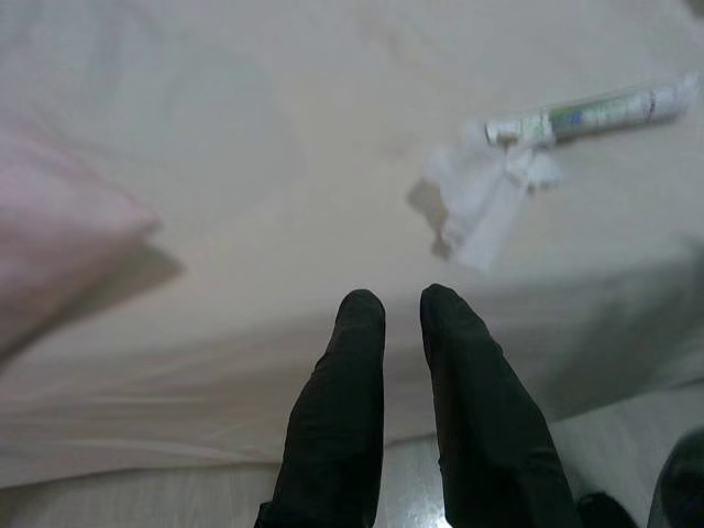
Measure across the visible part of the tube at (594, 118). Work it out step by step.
Actual span: about 2.5 cm
Edge pixels: (591, 101), (598, 133)
Apparent span = sqrt((598 - 591)^2 + (133 - 101)^2) = 33 px
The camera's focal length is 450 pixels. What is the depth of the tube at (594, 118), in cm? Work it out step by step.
Depth = focal length * actual span / apparent span = 450 * 2.5 / 33 = 34.1 cm
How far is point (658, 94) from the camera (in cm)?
32.6
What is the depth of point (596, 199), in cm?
30.0
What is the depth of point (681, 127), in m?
0.322
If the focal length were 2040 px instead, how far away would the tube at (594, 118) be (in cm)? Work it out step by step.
Depth = focal length * actual span / apparent span = 2040 * 2.5 / 33 = 154.5 cm
